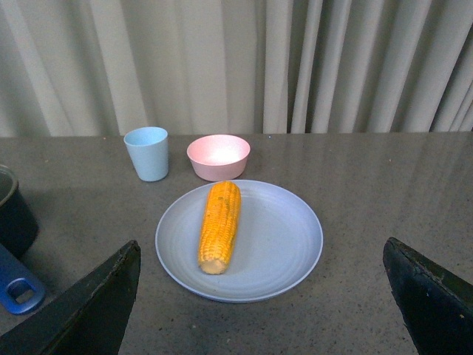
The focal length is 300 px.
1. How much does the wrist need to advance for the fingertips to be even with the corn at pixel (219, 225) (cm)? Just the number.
22.4
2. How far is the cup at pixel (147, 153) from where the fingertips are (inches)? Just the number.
17.5
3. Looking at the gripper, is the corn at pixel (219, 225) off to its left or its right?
left
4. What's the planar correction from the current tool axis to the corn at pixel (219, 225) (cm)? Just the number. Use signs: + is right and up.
(-3.0, -17.1)
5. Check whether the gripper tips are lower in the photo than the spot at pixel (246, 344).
no
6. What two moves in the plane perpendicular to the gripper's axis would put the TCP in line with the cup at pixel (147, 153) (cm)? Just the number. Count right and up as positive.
(-16.3, -14.4)
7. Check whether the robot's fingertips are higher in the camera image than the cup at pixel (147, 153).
no
